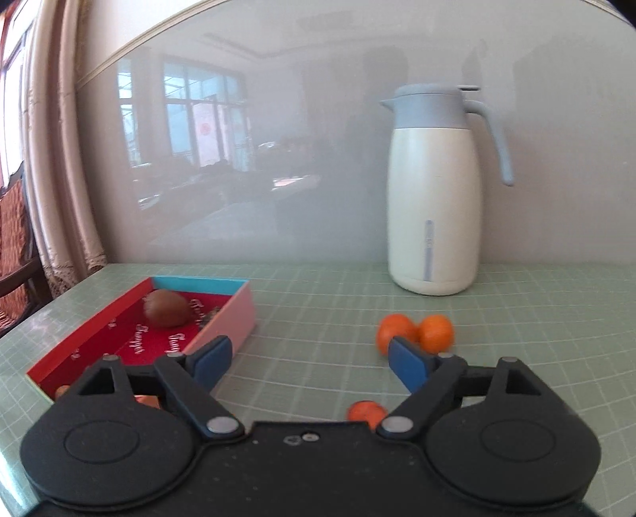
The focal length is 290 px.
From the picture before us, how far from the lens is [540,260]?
0.397 m

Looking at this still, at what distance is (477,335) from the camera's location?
272 millimetres

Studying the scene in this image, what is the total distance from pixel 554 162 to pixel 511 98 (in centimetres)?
12.3

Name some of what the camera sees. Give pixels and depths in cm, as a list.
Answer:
- brown kiwi (166, 314): 32.5 cm
- shallow red box (95, 322): 28.0 cm

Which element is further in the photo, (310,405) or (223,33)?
(223,33)

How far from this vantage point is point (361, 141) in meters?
0.422

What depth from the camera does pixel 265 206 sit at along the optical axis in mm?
510

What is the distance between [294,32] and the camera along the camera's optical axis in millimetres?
369

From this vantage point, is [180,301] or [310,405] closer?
[310,405]

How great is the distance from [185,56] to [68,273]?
599 mm

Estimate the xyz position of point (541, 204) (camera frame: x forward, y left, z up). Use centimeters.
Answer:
(36.4, -37.3, 10.7)

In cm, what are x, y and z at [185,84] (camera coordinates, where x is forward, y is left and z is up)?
(45.5, 24.7, 36.2)

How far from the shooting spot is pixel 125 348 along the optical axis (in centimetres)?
31.0

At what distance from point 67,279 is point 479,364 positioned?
0.871 m

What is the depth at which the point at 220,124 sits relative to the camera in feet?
1.548

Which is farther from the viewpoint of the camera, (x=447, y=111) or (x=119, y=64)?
(x=119, y=64)

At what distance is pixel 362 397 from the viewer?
9.05 inches

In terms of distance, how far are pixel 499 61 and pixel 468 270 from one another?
0.334 metres
